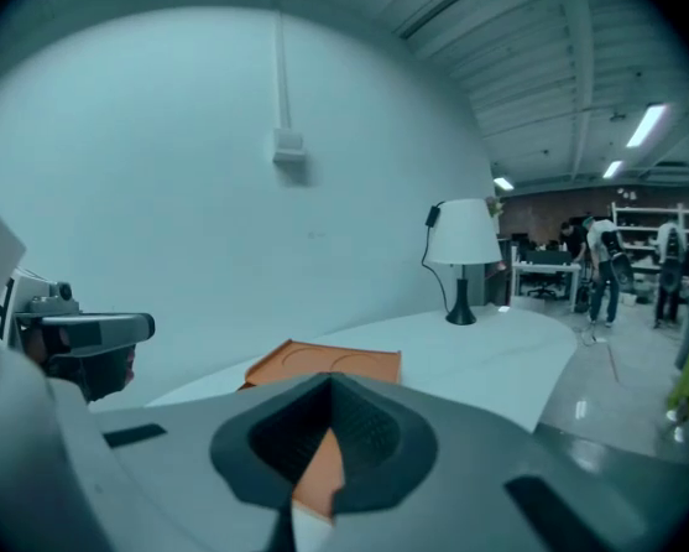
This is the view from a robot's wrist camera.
Query: From where this photo was taken, how far away is the surface at (360, 344)? Report lengths in cm.
Result: 49.6
Query: Ranking the surface at (213, 178) and the surface at (466, 312) by distance from the camera, which comes out farther?
Result: surface at (466, 312)
Query: What's the camera's distance to the surface at (252, 353)? Report lengths in cm.
Result: 46.3
Query: How far is the surface at (187, 222) from where the picture was taken? Report lengths in cm.
Result: 36.0
Query: Could you check if the surface at (462, 198) is closer to the camera than 47 cm?
Result: Nope
Query: Measure the straight-line distance from the surface at (466, 312) to the surface at (215, 376). Report lengths in cm.
Result: 73.8
